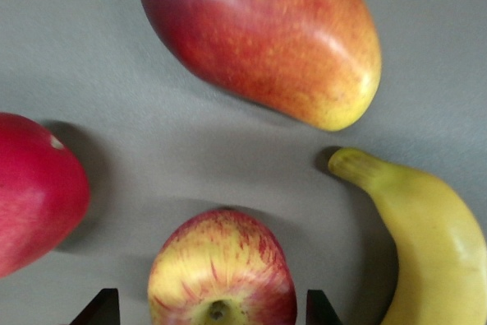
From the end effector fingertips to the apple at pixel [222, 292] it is 41 mm.
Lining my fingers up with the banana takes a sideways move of 114 mm right.
